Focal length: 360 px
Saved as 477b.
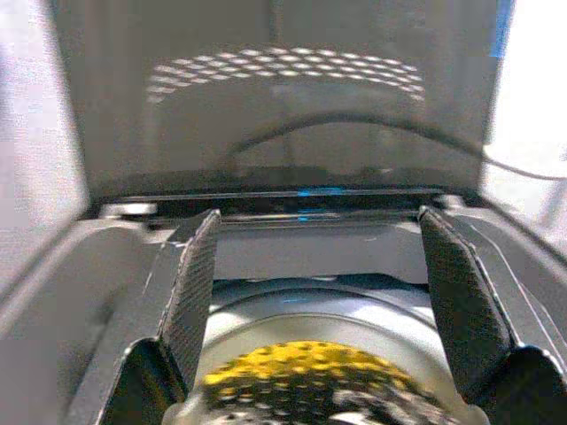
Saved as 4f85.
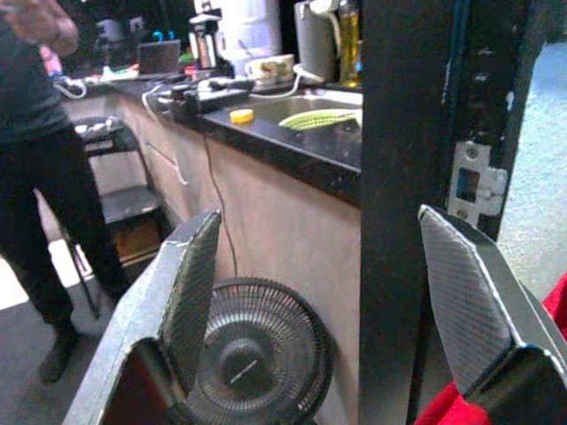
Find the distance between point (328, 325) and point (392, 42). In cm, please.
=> 48.8 centimeters
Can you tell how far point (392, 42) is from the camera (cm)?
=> 26.2 centimeters
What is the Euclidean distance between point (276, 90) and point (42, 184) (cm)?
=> 70.3 centimeters
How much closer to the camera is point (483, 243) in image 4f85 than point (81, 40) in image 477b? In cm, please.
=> 24.6 centimeters
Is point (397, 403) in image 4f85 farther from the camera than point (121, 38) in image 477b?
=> Yes
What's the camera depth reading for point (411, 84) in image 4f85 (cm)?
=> 25.9 centimeters
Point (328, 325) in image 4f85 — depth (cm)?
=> 62.8 centimeters
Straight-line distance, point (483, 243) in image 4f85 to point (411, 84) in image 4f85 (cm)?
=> 20.9 centimeters
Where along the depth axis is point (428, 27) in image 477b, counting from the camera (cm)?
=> 35.3 centimeters
